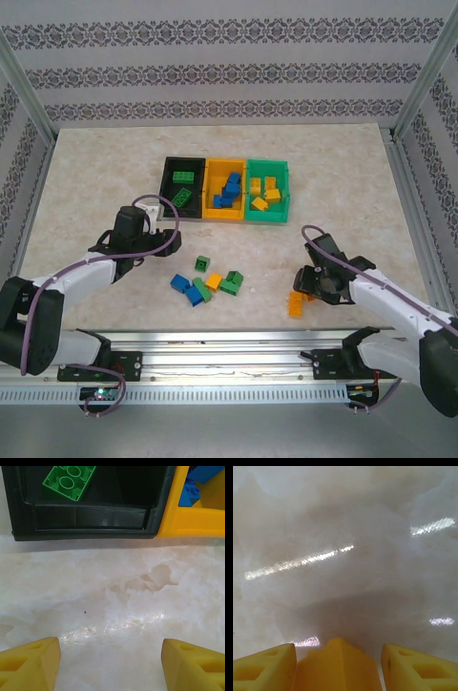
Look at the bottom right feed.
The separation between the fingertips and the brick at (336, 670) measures 1.5 centimeters.
